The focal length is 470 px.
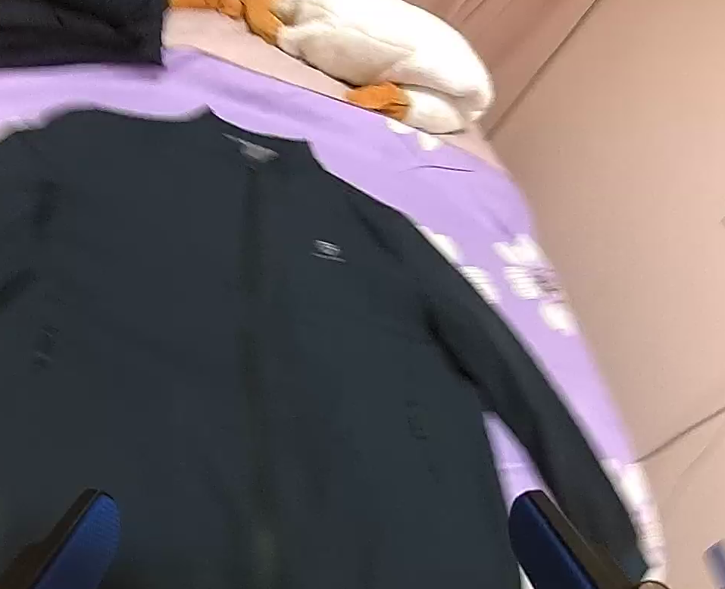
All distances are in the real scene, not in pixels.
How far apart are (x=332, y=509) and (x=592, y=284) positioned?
45.82 inches

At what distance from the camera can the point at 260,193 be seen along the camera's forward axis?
0.538 metres

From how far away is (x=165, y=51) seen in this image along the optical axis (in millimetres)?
604

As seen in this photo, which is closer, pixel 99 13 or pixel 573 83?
pixel 99 13

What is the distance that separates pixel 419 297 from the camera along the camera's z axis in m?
0.548

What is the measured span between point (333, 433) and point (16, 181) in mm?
368

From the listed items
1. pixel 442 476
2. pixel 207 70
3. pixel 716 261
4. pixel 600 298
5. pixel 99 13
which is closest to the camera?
pixel 442 476

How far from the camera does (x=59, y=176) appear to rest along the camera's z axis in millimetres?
373

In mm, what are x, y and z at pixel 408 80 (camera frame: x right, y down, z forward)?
(97, -424, 852)

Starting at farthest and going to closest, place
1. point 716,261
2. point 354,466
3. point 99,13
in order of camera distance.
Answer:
point 716,261
point 99,13
point 354,466

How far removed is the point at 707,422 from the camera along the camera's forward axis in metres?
0.826

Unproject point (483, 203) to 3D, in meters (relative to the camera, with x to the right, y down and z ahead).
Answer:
(0.239, -0.183, 0.891)

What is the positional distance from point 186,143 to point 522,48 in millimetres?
1395

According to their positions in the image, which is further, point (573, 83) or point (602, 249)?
point (573, 83)

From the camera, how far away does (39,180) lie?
353 millimetres

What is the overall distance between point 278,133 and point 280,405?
485mm

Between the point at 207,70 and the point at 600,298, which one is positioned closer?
the point at 207,70

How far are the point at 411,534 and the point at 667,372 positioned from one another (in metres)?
0.951

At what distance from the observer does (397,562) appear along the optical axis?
306 mm

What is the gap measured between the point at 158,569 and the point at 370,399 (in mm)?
236

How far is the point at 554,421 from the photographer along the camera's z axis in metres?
0.519

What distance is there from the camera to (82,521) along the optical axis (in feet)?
0.254

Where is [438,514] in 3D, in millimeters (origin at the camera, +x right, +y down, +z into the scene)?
(67, 183, 359)
